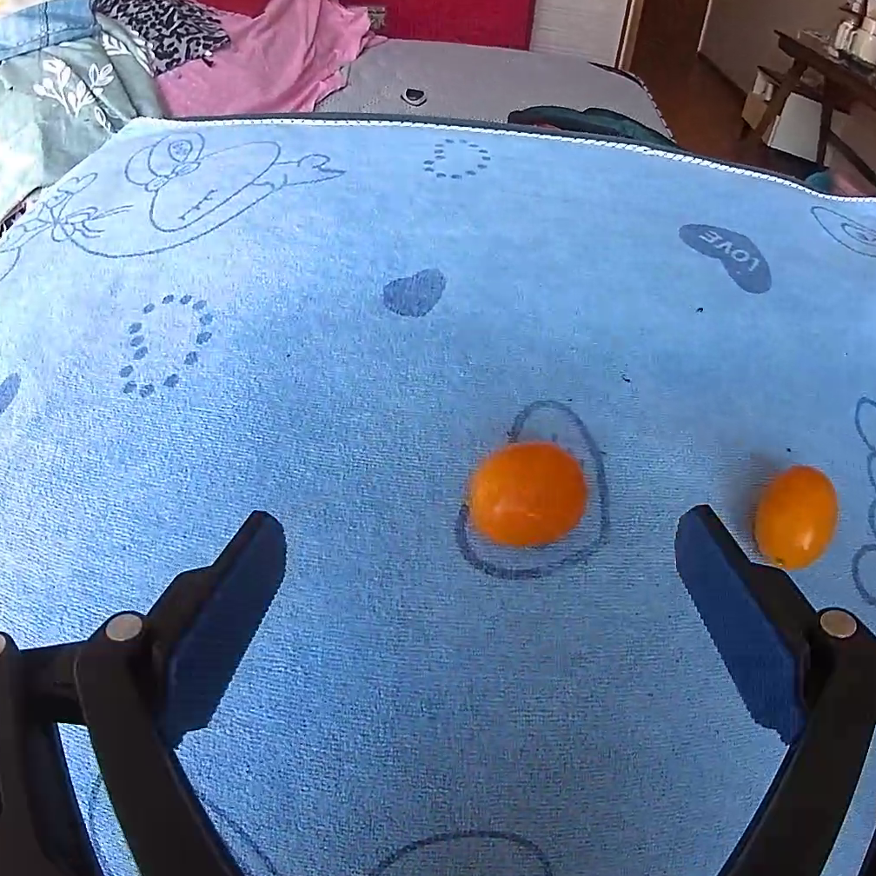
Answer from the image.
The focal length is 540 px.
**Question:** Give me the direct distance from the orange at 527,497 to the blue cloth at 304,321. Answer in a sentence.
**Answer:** Measured in 3D, the distance from the orange at 527,497 to the blue cloth at 304,321 is 142 millimeters.

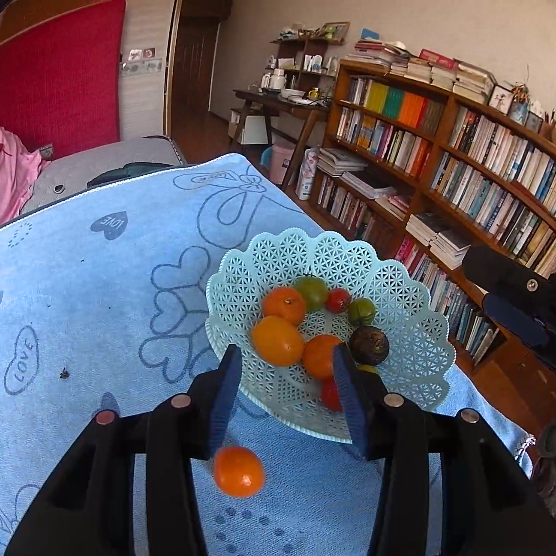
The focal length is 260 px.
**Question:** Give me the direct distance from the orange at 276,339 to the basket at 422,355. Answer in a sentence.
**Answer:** Measured in 3D, the distance from the orange at 276,339 to the basket at 422,355 is 137 millimeters.

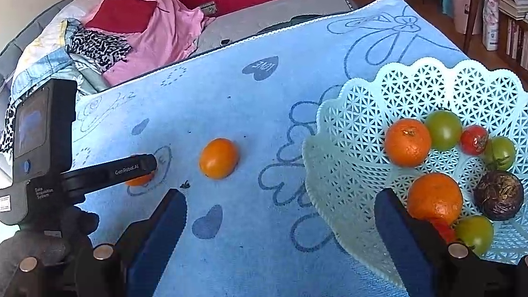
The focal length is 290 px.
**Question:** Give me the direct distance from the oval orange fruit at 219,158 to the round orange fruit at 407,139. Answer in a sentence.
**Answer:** Measured in 3D, the distance from the oval orange fruit at 219,158 to the round orange fruit at 407,139 is 171 millimeters.

